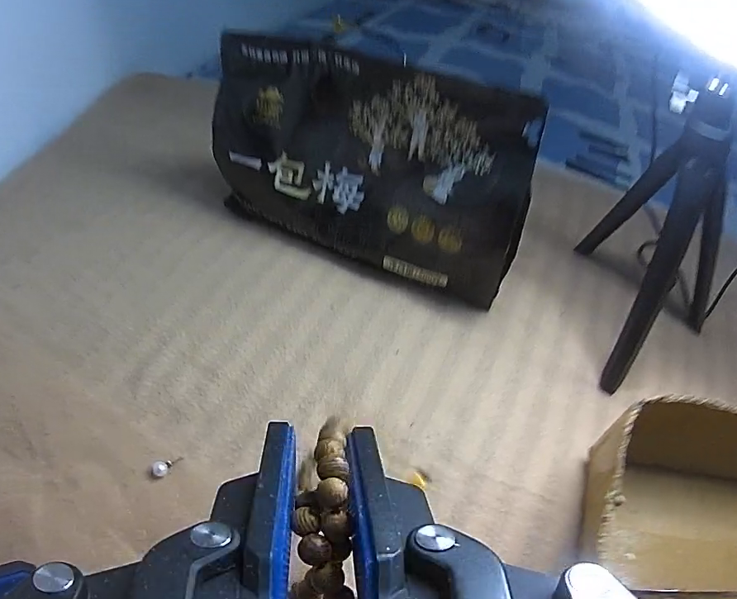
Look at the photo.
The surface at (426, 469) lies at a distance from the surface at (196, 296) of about 19.7cm.
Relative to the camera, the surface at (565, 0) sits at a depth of 83.3cm.
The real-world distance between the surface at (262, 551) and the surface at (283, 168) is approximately 32.4cm.
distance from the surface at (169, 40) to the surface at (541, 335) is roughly 61.3cm
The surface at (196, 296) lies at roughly 34.5cm from the camera.
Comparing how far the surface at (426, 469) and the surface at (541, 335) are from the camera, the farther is the surface at (541, 335).
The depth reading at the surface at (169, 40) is 60.5cm.
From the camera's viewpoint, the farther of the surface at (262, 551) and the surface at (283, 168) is the surface at (283, 168).
